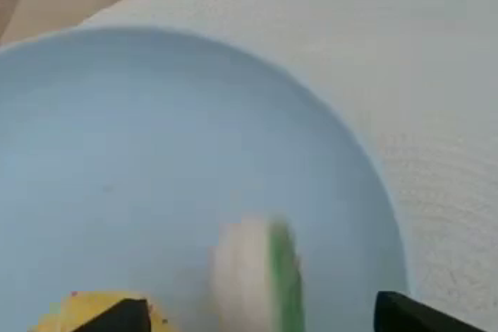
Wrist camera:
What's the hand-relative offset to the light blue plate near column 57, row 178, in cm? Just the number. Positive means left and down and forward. (6.9, -1.6, 6.3)
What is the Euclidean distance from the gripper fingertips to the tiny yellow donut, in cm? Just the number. 5.6
